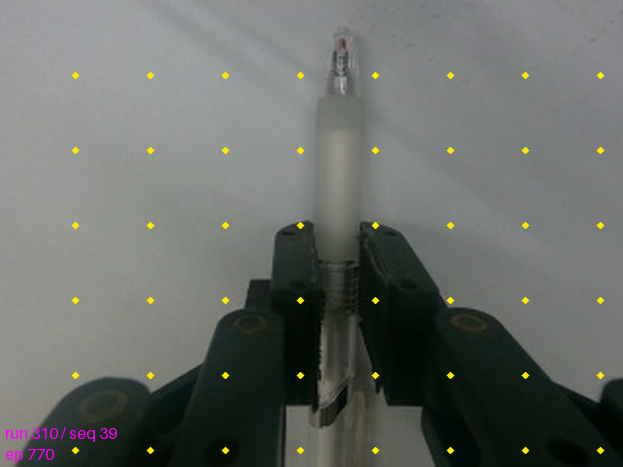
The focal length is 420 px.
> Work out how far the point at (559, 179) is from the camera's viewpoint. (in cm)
10.7 cm
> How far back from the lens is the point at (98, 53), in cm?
11.7 cm
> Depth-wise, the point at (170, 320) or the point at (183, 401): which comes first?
the point at (183, 401)
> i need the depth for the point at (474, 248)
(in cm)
11.2 cm
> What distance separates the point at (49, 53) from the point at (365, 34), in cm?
9.0 cm
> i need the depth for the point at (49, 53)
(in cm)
11.8 cm
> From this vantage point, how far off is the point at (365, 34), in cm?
10.8 cm
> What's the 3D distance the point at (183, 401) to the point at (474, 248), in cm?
8.2 cm
